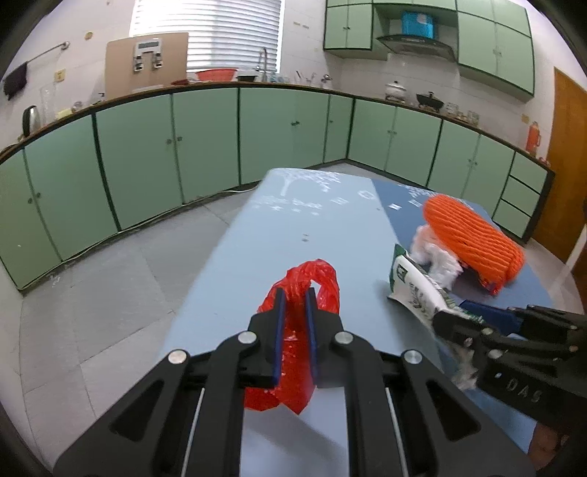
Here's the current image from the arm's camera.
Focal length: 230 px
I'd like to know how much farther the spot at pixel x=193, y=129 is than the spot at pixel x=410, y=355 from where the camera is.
1016 millimetres
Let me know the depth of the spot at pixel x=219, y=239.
1127 millimetres
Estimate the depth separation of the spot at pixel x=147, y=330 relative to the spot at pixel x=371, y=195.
242 millimetres
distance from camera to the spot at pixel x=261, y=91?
1235 millimetres
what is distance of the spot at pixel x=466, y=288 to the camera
215 millimetres
